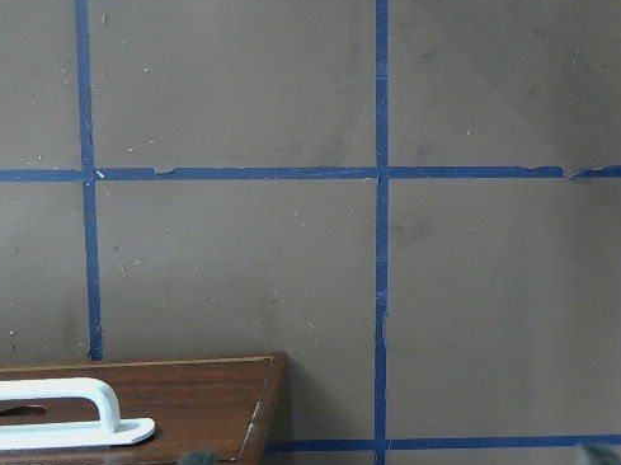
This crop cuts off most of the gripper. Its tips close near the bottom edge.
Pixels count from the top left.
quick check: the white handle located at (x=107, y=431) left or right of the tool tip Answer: left
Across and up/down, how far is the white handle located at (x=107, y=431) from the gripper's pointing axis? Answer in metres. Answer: left: 0.168 metres, down: 0.086 metres
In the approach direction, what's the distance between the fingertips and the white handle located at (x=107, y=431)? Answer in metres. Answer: approx. 0.212 metres
